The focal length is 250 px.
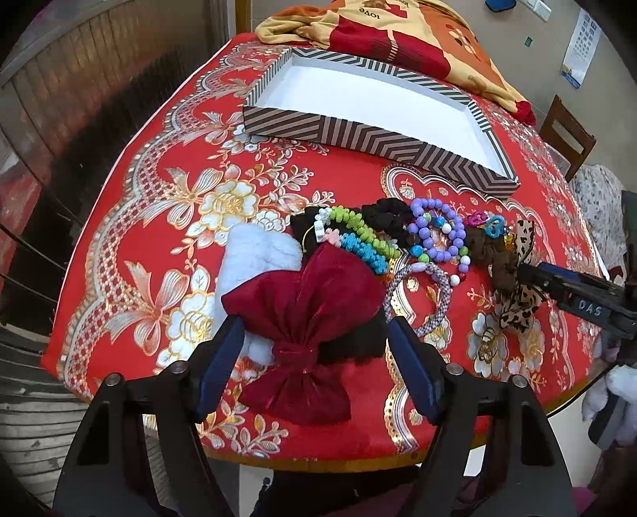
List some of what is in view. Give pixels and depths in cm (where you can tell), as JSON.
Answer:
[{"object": "dark red velvet bow", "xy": [306, 306], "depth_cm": 12.5}, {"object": "woven bangle", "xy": [421, 302]}, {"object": "empty striped box", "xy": [370, 135], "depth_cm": 20.9}, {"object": "wooden chair", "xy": [565, 131]}, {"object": "purple bead bracelet", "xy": [438, 235]}]

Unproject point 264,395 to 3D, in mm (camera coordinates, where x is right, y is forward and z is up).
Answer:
(-28, 120, -75)

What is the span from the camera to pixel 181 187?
0.20 meters

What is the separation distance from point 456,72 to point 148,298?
67.3cm

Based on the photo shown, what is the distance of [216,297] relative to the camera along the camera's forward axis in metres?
0.13

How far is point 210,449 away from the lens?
11.0cm

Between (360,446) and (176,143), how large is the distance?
1.080 ft

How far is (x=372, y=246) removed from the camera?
0.16m

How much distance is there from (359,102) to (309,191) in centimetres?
18.5

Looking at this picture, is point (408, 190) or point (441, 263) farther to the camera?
point (408, 190)

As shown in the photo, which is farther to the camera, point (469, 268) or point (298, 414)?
point (469, 268)

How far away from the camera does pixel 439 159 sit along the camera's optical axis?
217 mm

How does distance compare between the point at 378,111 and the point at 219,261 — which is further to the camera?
the point at 378,111

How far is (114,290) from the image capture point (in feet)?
0.50

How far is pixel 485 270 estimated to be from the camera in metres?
0.20

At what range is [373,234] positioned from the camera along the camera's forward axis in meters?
0.16

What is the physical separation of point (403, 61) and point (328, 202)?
44.5 cm

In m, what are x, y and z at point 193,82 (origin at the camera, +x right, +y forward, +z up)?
(-0.199, 0.286, 0.292)
